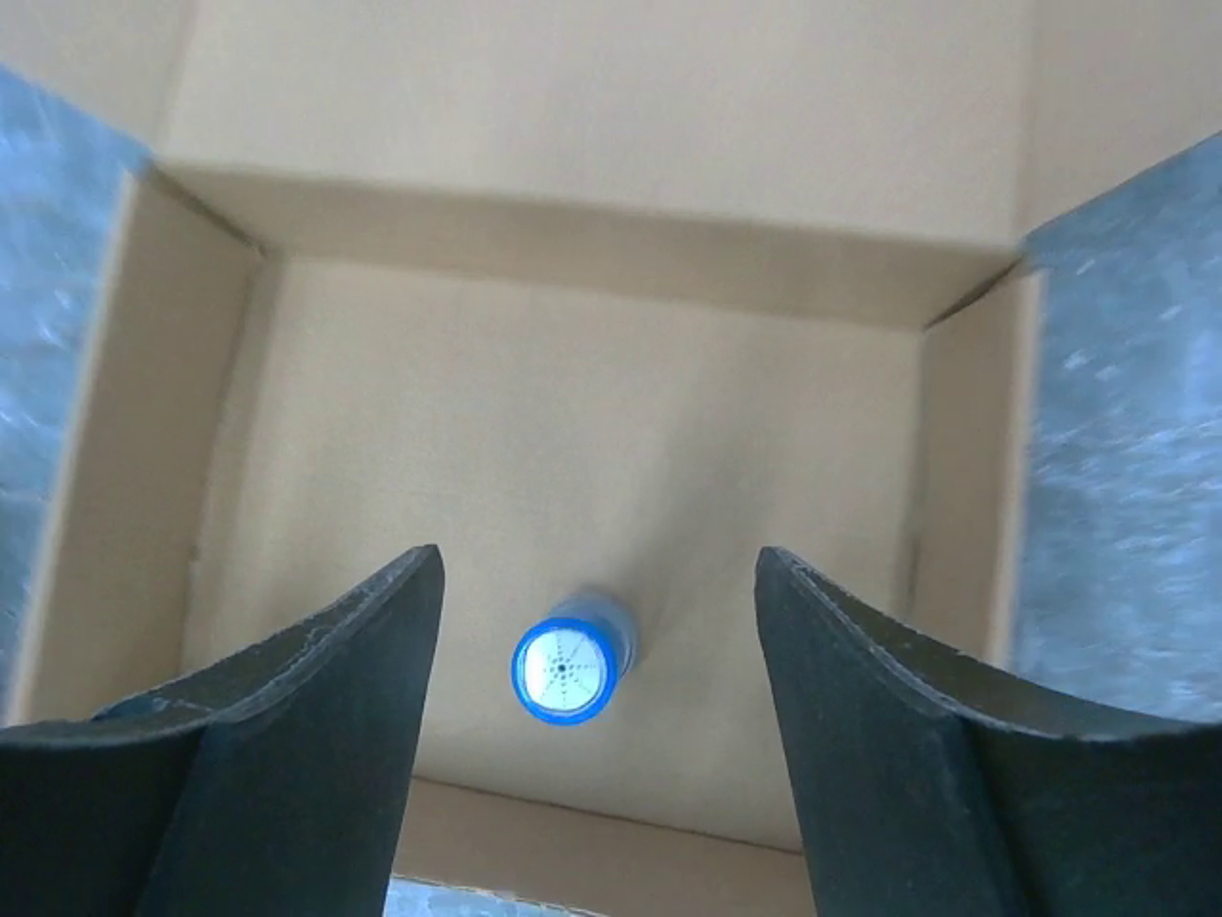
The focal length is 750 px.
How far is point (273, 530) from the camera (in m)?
0.27
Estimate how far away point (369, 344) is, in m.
0.27
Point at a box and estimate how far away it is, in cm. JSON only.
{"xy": [617, 297], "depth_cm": 26.4}
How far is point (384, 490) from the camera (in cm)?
26.6
